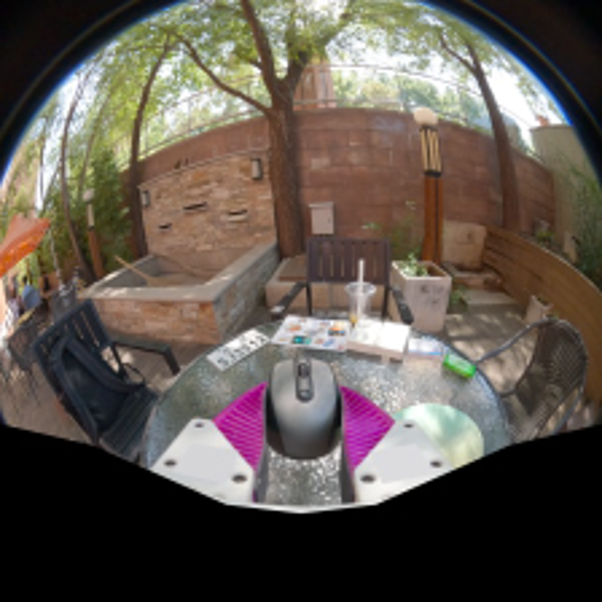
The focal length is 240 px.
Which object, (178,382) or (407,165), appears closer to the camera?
(178,382)

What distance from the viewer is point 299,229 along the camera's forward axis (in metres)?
3.34

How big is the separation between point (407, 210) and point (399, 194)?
26.9 centimetres

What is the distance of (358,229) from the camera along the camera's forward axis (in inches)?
130.42

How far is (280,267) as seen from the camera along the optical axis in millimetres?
2895

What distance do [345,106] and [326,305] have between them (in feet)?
9.47

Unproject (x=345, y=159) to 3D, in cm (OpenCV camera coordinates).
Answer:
(62.5, -199.7, 288.0)

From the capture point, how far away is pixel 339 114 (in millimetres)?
2543

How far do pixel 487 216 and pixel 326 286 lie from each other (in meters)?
2.97

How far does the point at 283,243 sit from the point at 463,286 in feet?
8.40

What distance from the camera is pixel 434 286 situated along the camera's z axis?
163.4 centimetres

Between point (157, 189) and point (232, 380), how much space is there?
4.19 metres

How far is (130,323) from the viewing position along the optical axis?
208.0 cm

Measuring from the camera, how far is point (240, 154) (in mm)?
2834

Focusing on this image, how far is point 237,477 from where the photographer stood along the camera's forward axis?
0.203 ft

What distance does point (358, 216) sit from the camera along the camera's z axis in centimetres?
322.6

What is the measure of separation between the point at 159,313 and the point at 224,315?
66.1 centimetres

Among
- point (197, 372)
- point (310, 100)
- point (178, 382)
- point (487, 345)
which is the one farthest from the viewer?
point (310, 100)

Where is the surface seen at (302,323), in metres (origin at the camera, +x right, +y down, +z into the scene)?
(0.003, 0.074, 0.734)

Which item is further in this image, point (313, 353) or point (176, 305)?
point (176, 305)

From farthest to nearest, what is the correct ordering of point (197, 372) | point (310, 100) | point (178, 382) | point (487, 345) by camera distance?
point (310, 100)
point (487, 345)
point (197, 372)
point (178, 382)

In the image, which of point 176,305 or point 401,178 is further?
point 401,178

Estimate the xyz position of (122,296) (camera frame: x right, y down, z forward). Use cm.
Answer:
(-190.8, -3.5, 196.0)
